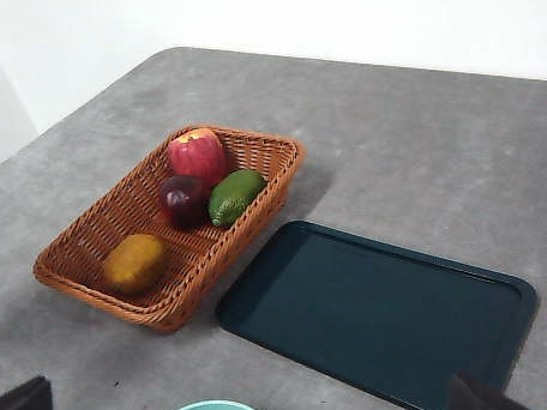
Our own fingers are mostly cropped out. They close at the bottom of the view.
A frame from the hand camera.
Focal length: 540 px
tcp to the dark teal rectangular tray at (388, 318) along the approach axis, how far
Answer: approx. 34.3 centimeters
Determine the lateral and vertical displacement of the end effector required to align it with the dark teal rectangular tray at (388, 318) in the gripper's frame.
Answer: right 12.8 centimeters; down 15.7 centimeters
